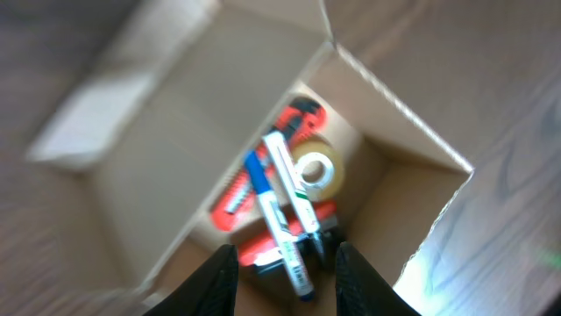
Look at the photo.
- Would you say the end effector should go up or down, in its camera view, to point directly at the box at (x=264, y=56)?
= up
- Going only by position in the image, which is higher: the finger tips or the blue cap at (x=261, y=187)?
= the blue cap at (x=261, y=187)
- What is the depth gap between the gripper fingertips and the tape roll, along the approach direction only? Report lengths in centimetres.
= 16.7
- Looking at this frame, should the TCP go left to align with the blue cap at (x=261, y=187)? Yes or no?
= yes
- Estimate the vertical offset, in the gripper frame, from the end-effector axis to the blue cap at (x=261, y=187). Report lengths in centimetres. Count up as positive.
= -5.9
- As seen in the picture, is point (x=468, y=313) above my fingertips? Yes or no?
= no
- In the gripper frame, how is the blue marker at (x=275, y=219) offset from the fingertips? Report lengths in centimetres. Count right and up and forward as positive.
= -0.6, -8.2, 12.5
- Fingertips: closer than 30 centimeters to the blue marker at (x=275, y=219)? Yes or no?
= yes
